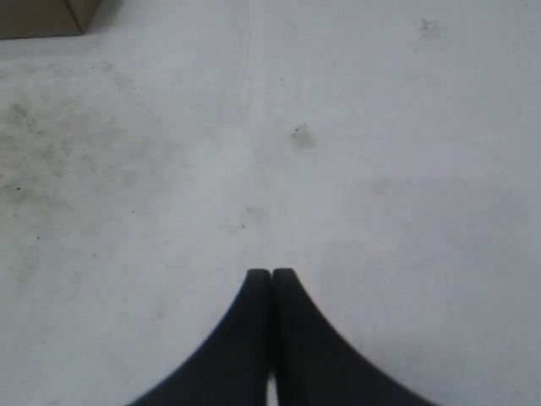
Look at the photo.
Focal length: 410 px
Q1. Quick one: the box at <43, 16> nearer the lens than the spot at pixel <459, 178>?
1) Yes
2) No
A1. 2

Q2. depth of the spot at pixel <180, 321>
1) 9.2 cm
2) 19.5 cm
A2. 2

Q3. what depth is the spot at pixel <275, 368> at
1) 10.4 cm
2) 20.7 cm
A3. 1

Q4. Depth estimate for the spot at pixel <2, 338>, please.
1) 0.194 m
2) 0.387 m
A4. 1

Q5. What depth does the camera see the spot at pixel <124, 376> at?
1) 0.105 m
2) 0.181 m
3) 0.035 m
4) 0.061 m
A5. 2

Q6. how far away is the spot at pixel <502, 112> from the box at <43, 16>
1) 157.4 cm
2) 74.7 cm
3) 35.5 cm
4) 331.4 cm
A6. 3

